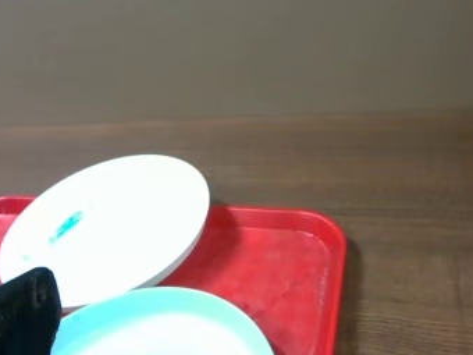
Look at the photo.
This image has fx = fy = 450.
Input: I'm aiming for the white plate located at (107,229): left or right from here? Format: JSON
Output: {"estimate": "left"}
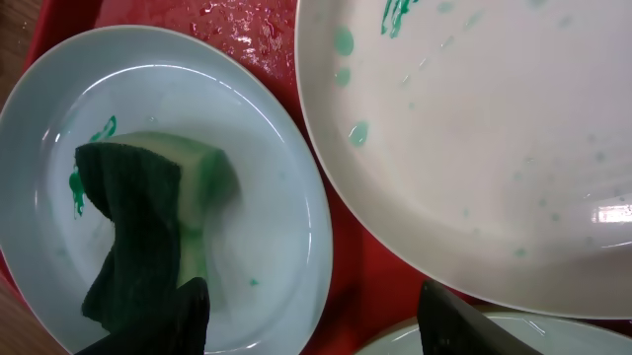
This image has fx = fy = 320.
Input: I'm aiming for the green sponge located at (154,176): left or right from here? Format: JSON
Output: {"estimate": "left"}
